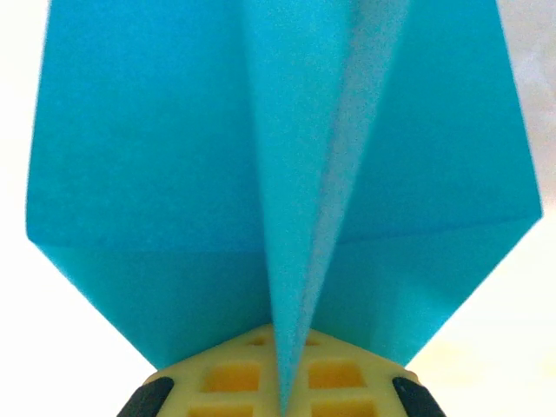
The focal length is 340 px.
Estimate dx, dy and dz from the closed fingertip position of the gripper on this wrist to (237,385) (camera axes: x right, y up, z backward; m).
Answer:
(-0.009, -0.001, 0.023)

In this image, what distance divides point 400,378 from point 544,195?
55mm

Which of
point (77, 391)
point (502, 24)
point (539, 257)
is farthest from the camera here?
point (77, 391)

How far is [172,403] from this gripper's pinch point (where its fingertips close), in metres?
0.041

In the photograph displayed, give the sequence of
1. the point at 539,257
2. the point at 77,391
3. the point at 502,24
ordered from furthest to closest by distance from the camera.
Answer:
the point at 77,391 > the point at 539,257 > the point at 502,24

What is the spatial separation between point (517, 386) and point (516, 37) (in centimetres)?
10.0

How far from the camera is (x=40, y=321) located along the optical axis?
10.1 cm

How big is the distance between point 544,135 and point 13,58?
116 mm

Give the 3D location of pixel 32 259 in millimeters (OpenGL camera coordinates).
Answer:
(-67, -13, -92)

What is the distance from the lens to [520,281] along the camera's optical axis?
90mm

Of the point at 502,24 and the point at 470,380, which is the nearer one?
the point at 502,24

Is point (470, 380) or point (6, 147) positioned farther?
point (470, 380)

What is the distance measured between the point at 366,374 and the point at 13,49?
0.098 metres

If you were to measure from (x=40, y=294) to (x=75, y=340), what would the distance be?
18 mm

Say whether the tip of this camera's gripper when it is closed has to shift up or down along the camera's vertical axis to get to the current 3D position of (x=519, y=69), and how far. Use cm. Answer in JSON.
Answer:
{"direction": "up", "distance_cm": 6.5}

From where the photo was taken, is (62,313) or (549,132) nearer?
(549,132)

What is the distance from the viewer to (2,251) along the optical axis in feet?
0.301

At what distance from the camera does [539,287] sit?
90 millimetres

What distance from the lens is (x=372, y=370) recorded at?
0.066 m

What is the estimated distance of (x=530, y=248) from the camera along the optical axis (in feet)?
0.281

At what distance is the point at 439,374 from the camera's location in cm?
10.4

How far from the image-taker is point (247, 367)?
2.76 inches

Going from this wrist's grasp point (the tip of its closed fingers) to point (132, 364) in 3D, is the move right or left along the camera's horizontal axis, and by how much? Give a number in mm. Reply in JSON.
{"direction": "left", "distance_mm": 47}

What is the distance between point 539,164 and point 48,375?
15.3 cm

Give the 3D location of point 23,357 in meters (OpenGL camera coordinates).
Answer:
(-0.081, -0.046, -0.107)

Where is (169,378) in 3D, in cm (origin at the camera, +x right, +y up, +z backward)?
(-2.0, -3.1, -6.4)

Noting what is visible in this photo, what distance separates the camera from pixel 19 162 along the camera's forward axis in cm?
8.1
